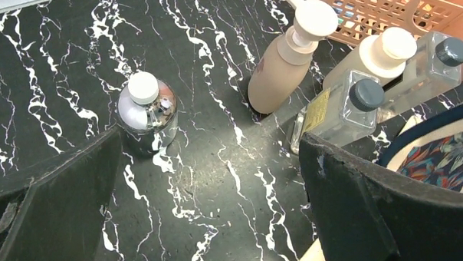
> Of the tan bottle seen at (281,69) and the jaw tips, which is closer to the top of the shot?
The tan bottle seen at (281,69) is nearer the top of the shot than the jaw tips.
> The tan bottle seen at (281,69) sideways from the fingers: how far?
Best guess: 4 inches right.
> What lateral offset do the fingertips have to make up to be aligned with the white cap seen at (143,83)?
Approximately 3 inches left.
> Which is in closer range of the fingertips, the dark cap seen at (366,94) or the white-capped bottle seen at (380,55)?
Closest is the dark cap.
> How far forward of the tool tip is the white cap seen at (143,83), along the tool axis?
The white cap seen at (143,83): 5 inches.
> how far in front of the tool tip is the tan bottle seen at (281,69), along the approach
Approx. 8 inches.
